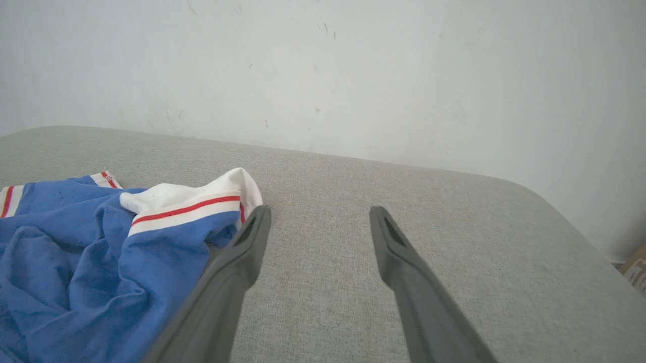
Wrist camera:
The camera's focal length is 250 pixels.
I'm trying to figure out if the spot at pixel (332,228) or the spot at pixel (551,195) is closer to the camera. Which?
That's the spot at pixel (332,228).
What is the distance between the camera and the spot at pixel (420,123)?
It's roughly 0.550 meters from the lens.
How long would a straight line from the spot at pixel (551,195) to the spot at pixel (195,25) be?
Around 0.904 meters.
Does the spot at pixel (527,233) lie farther from the camera than the spot at pixel (195,25)?
No.
Now find how far the spot at pixel (238,76) is from the spot at pixel (420,123).
They're about 0.420 meters apart.
